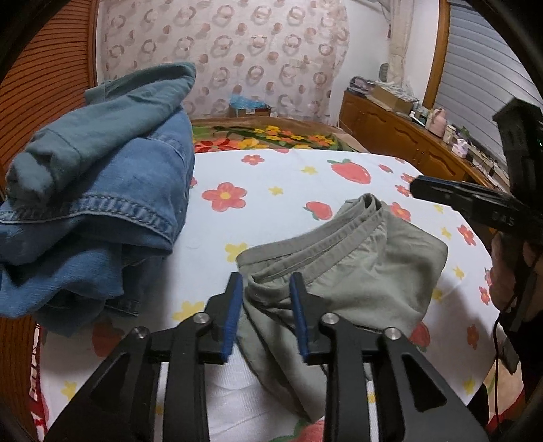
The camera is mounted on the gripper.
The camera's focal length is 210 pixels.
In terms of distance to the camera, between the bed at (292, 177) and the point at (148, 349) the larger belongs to the bed at (292, 177).
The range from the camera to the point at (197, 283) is 7 inches.
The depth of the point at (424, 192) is 6 inches.
